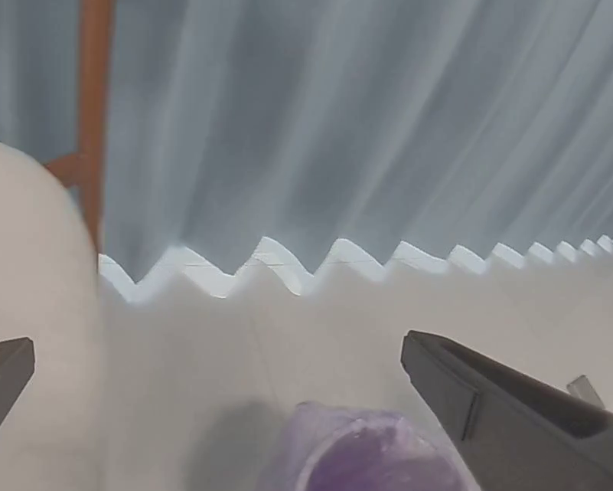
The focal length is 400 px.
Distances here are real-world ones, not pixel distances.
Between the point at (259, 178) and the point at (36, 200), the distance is 48.5 cm.
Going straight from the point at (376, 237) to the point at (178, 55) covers 71.1 cm.
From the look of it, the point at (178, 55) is 46.3 cm from the camera.
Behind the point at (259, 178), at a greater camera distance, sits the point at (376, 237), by 34.7 cm.
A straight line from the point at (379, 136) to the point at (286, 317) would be 41.1 cm long.
